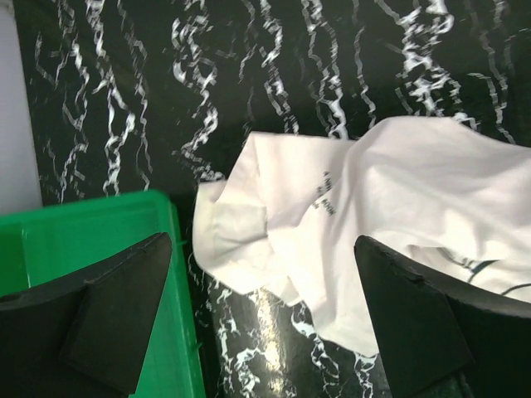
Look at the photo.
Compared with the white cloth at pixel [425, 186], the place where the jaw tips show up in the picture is lower.
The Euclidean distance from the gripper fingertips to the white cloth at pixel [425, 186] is 184mm.
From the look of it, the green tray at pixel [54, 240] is 420mm from the camera.
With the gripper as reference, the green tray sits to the left.
